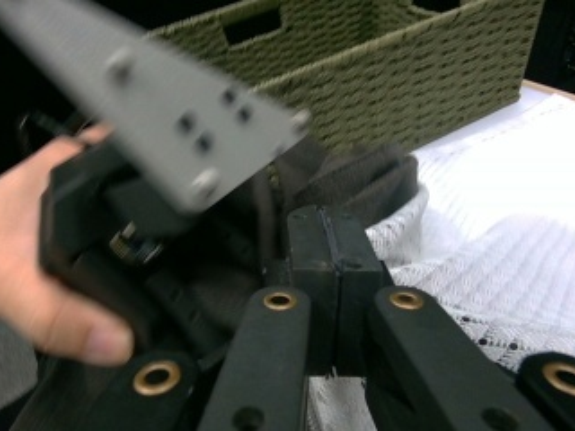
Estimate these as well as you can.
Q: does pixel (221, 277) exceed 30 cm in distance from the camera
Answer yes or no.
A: No.
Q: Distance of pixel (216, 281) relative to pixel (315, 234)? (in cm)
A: Approximately 8.3 cm.
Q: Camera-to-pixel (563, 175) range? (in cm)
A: Approximately 32.5 cm.
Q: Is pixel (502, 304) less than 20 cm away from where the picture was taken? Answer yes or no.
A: No.
